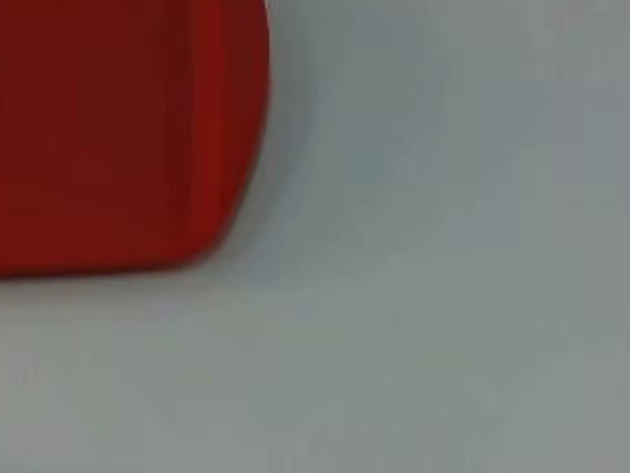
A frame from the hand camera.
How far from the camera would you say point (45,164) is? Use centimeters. 58.4 cm
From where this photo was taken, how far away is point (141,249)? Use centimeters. 54.1 cm
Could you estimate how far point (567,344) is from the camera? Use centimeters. 50.5 cm
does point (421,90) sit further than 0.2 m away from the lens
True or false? true
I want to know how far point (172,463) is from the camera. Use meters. 0.469 m
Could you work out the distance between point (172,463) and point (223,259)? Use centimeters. 10.5 cm
